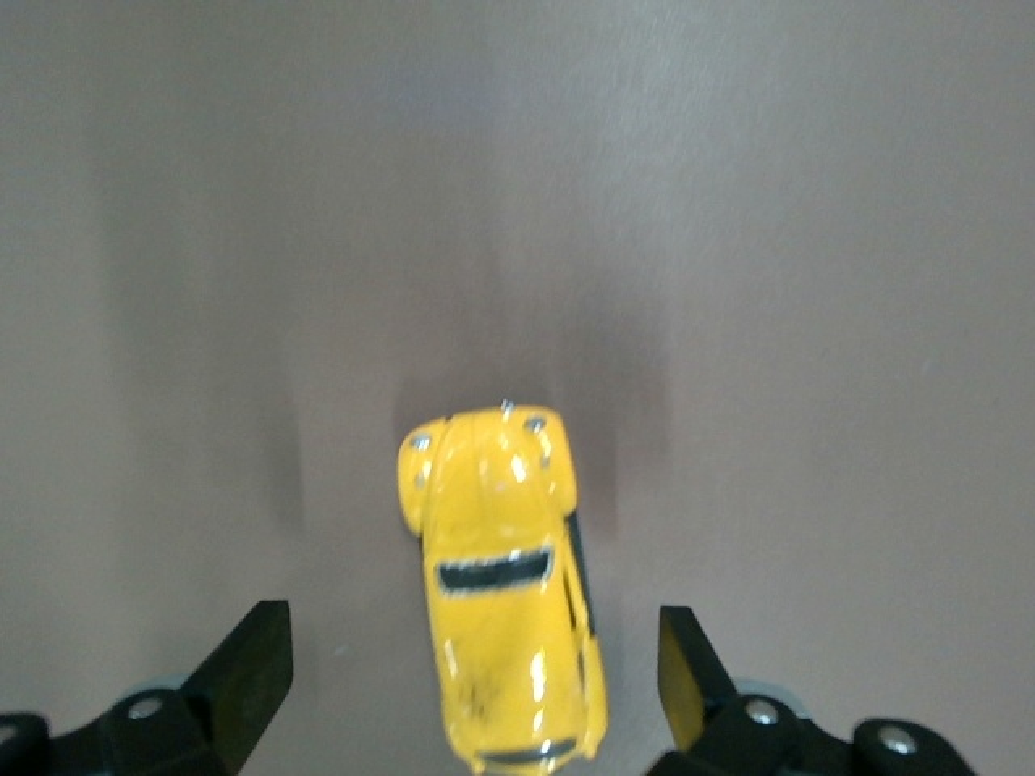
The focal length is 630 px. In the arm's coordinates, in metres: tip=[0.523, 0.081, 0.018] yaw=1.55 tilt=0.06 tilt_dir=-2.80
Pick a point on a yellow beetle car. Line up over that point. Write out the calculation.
Yellow beetle car: pixel (505, 587)
Where the gripper would land: (480, 618)
Error right in the image ≈ 0.007 m
Error up in the image ≈ 0.013 m
Image right, in the arm's axes = (cos(yaw), sin(yaw)) = (cos(1.55), sin(1.55)) = (0.021, 1.000)
Image up, in the arm's axes = (-sin(yaw), cos(yaw)) = (-1.000, 0.021)
Move = error right × image right + error up × image up = 0.007 × (0.021, 1.000) + 0.013 × (-1.000, 0.021) = (-0.013, 0.007) m
Target = tip + move = (0.523, 0.081) + (-0.013, 0.007) = (0.510, 0.088) m
Distance to move = √((-0.013)² + 0.007²) = 0.015 m
Lined up already (within 0.02 m)? 0.015 < 0.02, so yes
